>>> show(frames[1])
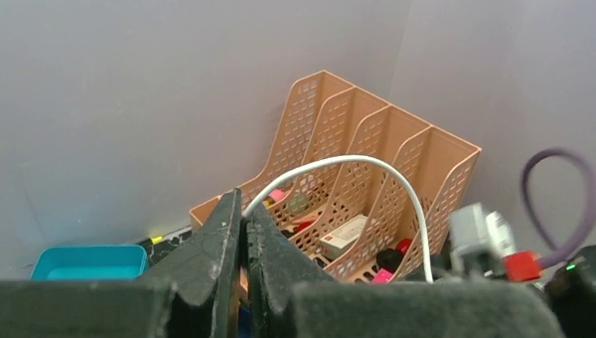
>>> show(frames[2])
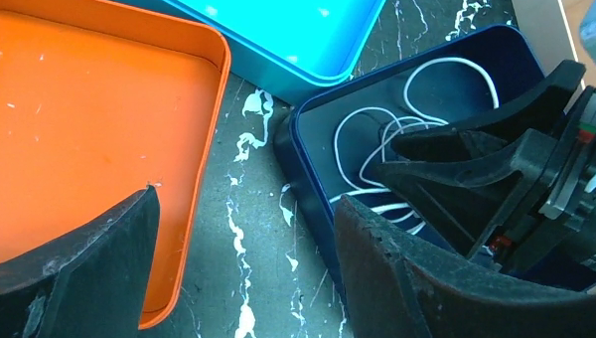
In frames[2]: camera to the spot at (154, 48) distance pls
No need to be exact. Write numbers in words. thirty centimetres
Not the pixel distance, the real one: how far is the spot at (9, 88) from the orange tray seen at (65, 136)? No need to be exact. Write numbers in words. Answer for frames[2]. five centimetres
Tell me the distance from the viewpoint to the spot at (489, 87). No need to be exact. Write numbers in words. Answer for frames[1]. eighty-two centimetres
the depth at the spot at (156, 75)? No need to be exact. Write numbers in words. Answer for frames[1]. sixty-six centimetres
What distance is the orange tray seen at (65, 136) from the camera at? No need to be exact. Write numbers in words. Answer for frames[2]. twenty-eight centimetres
